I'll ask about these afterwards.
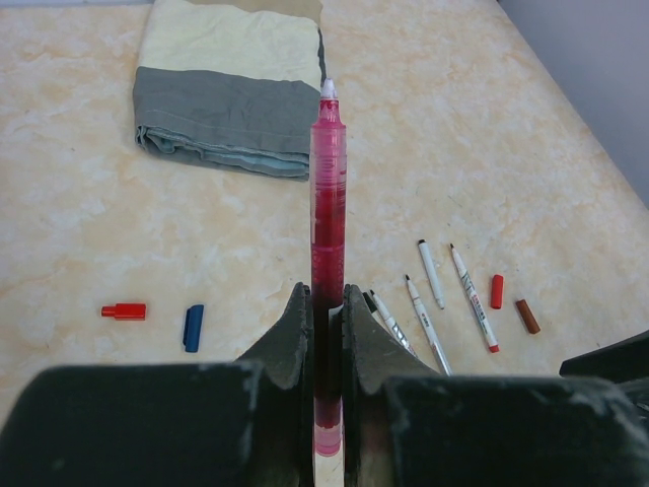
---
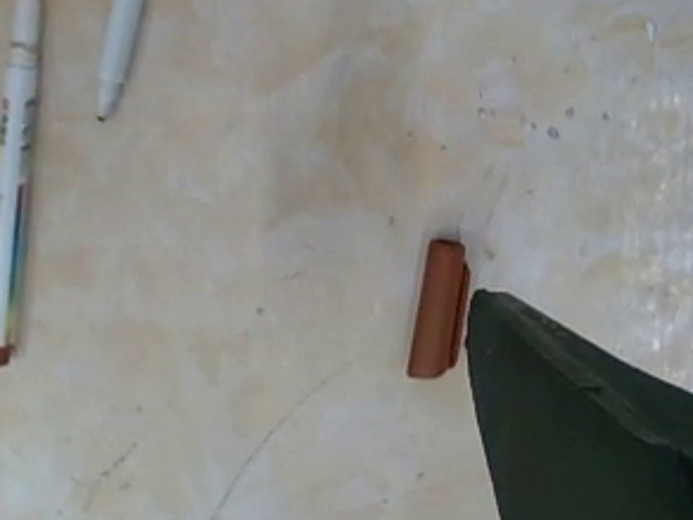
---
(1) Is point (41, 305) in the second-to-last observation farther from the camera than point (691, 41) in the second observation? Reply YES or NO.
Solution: YES
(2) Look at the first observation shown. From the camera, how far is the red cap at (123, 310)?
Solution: 33.4 cm
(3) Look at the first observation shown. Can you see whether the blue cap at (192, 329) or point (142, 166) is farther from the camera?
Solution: Point (142, 166)
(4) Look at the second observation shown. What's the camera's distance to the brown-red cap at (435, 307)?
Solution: 28.6 cm
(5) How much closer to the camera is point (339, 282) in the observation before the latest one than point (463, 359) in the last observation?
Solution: 18.5 cm
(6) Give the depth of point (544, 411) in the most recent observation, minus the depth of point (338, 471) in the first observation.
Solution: -23.4 cm
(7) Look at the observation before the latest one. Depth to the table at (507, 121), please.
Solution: 62.5 cm
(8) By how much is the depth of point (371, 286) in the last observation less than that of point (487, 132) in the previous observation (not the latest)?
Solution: 30.4 cm
